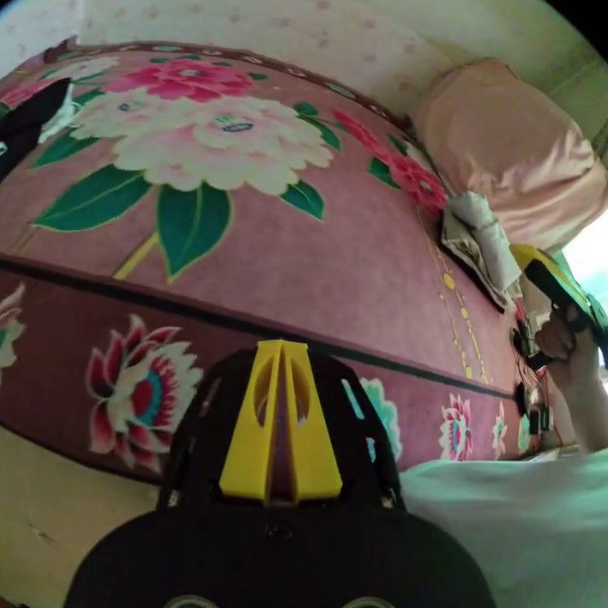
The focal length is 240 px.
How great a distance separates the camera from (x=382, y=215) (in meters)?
0.62

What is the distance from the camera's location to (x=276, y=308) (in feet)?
1.14

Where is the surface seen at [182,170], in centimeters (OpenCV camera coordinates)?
(-22.5, -26.9, 40.0)

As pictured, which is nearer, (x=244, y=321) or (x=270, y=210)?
(x=244, y=321)

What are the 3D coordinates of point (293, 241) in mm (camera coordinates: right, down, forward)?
(-17, -111, 425)

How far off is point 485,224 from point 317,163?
22.42 inches

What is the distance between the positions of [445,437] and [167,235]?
0.64 metres

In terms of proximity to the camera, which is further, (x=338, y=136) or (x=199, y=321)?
(x=338, y=136)

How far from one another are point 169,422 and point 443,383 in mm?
519

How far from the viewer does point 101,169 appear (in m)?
0.33

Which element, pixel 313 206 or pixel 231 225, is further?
pixel 313 206

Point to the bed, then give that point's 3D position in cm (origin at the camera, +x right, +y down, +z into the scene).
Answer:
(348, 271), at (8.4, -6.2, 45.4)

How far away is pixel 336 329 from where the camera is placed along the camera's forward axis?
0.38 metres

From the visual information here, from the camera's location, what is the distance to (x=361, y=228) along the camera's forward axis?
544 millimetres

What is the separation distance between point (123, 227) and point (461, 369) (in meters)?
0.74

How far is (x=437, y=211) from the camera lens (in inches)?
34.34

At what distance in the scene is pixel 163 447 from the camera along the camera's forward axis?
0.21 meters

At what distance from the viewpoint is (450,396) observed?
456 millimetres
